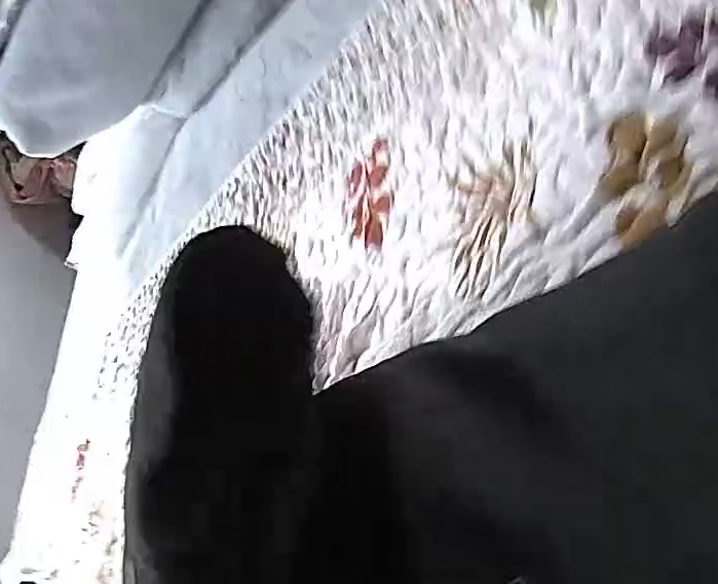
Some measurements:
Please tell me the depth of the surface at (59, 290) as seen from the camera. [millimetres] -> 1971 millimetres
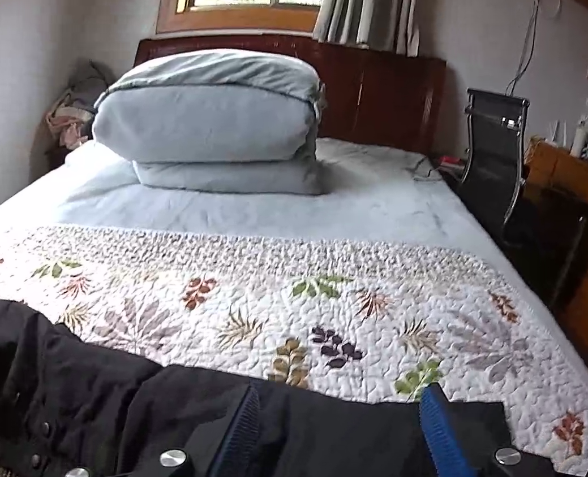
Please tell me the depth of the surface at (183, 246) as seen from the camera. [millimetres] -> 796 millimetres
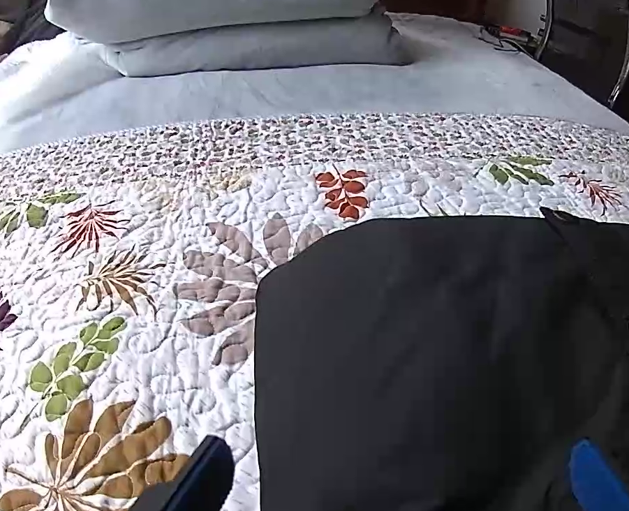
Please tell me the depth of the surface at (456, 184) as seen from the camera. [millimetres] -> 463 millimetres
